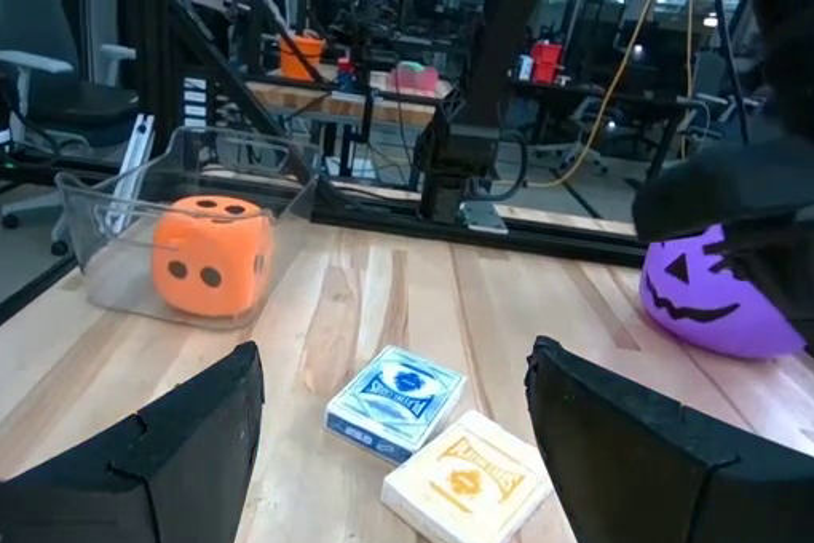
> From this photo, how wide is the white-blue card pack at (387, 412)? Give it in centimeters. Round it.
7cm
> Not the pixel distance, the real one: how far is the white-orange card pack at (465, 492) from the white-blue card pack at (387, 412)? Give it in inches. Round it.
3in
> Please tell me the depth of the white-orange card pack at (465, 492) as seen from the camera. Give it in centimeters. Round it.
29cm
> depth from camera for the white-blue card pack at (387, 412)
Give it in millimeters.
337mm
